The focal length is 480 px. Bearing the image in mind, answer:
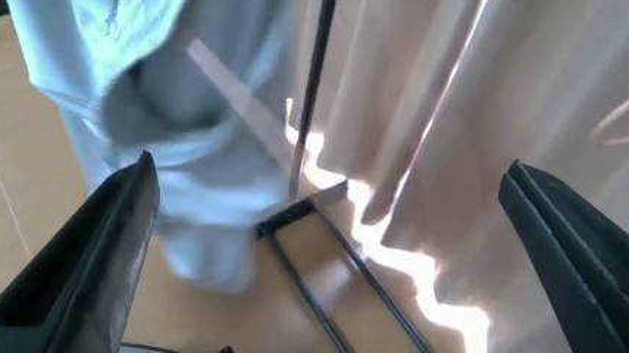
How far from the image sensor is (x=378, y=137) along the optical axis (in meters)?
1.06

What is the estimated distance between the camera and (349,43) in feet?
3.13

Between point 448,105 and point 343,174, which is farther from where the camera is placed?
point 343,174

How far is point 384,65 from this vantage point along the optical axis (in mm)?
923

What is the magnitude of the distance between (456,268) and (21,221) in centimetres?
107.6

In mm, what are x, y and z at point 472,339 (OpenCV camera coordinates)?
(358, 369, 1070)

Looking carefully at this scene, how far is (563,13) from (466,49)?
16.4 cm

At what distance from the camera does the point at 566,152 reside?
0.68 m

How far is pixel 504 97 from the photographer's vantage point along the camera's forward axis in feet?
2.37

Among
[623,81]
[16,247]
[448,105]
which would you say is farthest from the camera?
[16,247]

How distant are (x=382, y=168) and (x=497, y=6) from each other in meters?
0.50

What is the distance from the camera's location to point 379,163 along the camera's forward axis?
1098 mm

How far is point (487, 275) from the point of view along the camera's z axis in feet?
3.19

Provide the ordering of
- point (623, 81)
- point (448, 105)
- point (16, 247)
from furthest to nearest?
point (16, 247) → point (448, 105) → point (623, 81)

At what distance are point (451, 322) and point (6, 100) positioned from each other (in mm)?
1407

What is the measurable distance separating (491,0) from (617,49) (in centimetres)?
17.3

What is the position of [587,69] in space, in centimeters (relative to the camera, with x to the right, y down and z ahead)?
(33.4, -13.1, 59.6)

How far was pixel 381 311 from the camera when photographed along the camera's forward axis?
3.639 ft

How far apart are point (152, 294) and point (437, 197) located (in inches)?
26.90

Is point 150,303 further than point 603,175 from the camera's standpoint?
Yes

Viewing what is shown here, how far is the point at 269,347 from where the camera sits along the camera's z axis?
3.397 ft

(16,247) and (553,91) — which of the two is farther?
(16,247)

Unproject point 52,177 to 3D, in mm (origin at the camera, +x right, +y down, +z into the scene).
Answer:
(-715, 2, 1257)
